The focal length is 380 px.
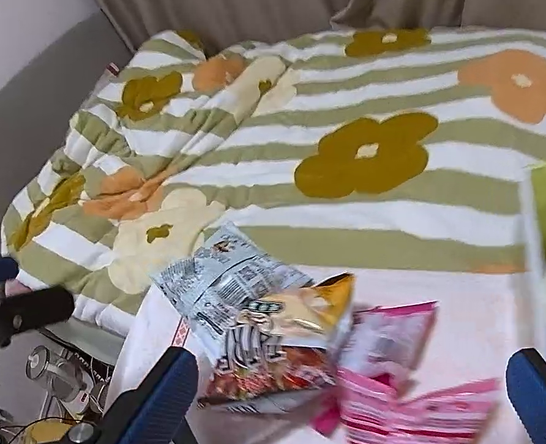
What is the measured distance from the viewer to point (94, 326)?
75.0cm

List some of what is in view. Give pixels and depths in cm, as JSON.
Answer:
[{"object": "grey-white bag", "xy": [225, 281], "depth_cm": 30.9}, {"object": "red-and-yellow bag", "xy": [275, 349], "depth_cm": 23.9}]

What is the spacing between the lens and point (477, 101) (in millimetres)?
639

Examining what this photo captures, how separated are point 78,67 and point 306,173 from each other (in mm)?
1159

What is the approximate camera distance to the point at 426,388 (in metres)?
0.252

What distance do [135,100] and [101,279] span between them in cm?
63.3

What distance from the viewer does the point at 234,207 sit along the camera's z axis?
0.736 metres

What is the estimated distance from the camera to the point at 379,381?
226 millimetres

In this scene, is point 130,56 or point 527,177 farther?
point 130,56

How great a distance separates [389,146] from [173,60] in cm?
85.7

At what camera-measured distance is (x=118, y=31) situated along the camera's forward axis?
142.4 centimetres

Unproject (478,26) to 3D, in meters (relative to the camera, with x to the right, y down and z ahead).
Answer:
(0.630, -0.660, 0.968)

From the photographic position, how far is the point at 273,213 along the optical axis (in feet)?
2.209

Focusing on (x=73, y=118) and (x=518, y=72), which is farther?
(x=73, y=118)

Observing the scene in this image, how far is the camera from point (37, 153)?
1146 mm

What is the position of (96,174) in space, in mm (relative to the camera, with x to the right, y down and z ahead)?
(-468, -126, 905)

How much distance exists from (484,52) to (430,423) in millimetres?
915

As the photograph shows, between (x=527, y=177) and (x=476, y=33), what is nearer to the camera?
(x=527, y=177)
